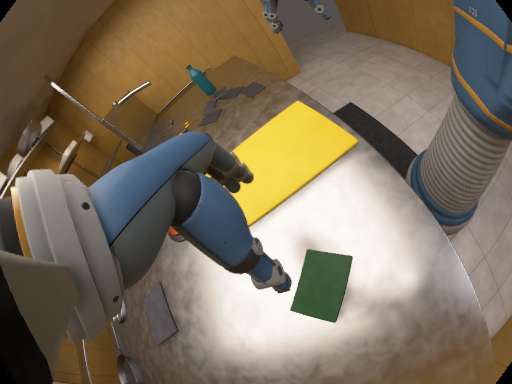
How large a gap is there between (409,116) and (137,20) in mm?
3036

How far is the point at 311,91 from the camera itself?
198.8 cm

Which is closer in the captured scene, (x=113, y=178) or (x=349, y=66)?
(x=113, y=178)

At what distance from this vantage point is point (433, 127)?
1007 mm

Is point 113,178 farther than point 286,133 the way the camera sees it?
No

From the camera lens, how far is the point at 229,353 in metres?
0.356

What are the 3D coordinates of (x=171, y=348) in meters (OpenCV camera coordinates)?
(-0.299, 0.553, 0.439)

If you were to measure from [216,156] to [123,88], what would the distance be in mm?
2573

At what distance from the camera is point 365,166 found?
40.7 centimetres

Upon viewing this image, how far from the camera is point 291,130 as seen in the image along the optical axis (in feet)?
1.892

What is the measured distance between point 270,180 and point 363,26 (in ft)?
11.915

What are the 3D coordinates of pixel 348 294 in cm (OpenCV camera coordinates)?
(19.0, 21.0, 30.6)

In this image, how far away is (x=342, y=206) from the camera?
0.400 metres

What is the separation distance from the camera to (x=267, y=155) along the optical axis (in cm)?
58.1

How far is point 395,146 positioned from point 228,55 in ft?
6.995

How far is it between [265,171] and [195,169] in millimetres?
428

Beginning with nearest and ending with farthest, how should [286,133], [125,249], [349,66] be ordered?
[125,249] < [286,133] < [349,66]

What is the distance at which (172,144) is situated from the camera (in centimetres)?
12.5

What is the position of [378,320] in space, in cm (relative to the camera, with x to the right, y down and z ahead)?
(24.2, 25.4, 24.5)

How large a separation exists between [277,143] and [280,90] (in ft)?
1.149

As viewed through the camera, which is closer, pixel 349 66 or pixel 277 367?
pixel 277 367

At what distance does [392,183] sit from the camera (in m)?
0.351

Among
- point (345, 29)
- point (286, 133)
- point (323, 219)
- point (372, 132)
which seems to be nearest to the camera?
point (323, 219)
